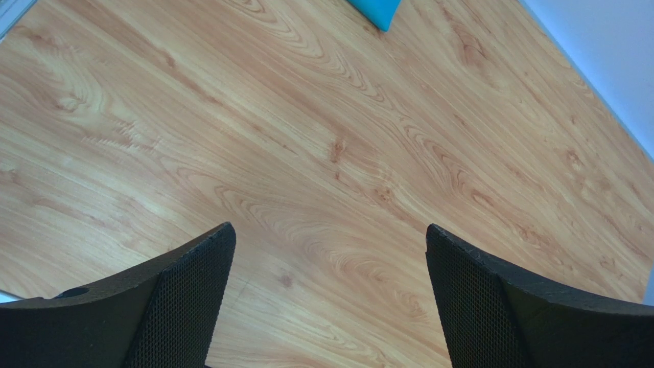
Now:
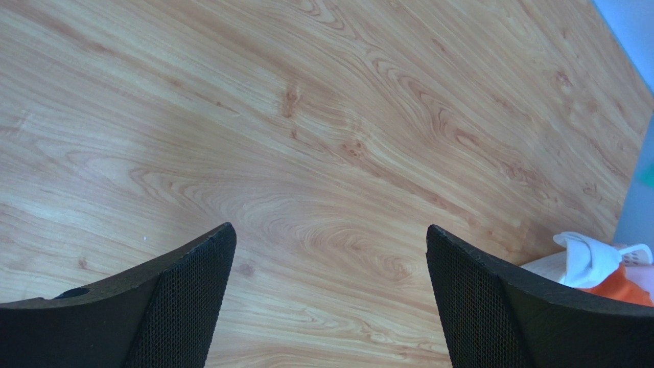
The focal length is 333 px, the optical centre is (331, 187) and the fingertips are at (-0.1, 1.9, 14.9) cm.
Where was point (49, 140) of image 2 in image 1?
[168, 158]
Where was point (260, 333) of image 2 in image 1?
[289, 340]
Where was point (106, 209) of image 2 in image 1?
[193, 213]
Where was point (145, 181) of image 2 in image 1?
[224, 196]
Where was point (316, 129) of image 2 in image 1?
[354, 174]
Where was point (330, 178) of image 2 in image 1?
[362, 215]
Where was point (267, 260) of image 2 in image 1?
[304, 276]
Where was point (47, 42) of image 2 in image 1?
[182, 94]
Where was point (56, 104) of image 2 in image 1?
[178, 134]
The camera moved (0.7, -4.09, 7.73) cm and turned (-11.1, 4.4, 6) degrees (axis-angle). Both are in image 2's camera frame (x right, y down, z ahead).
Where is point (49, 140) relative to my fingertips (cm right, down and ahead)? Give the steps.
Match in image 1: (168, 158)
Lens distortion: small
Without the rotation = (168, 158) rotated by (11.1, -4.4, -6) degrees = (123, 109)
Disparity in x = 123 - 49 = 74 px
Pixels from centre = 123 - 331 = -208 px
Depth = (focal length * move right - pixels from centre * move ahead) / disparity = (333 * 0.7 - (-208) * 7.73) / 74 = (233.1 - (-1607.84)) / 74 = 1840.94 / 74 = 24.9 cm
Right of the camera ≈ -21.4 cm
Down from the camera ≈ -3.6 cm
Offset = (right, down, depth) - fingertips = (-21.4, -3.6, 24.9) - (-0.1, 1.9, 14.9) = (-21.3, -5.5, 10.0) cm
Between the fingers? no
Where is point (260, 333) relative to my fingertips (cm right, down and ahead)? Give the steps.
Match in image 1: (289, 340)
Lens distortion: small
Without the rotation = (289, 340) rotated by (11.1, -4.4, -6) degrees = (279, 273)
Disparity in y = 273 - 333 = -60 px
Pixels from centre = 273 - 187 = 86 px
Depth = (focal length * move down - pixels from centre * move ahead) / disparity = (333 * (-4.09) - 86 * 7.73) / (-60) = (-1361.97 - 664.78) / (-60) = -2026.75 / (-60) = 33.8 cm
Right of the camera ≈ -7.3 cm
Down from the camera ≈ 14.9 cm
Offset = (right, down, depth) - fingertips = (-7.3, 14.9, 33.8) - (-0.1, 1.9, 14.9) = (-7.2, 13.0, 18.9) cm
Between the fingers? no
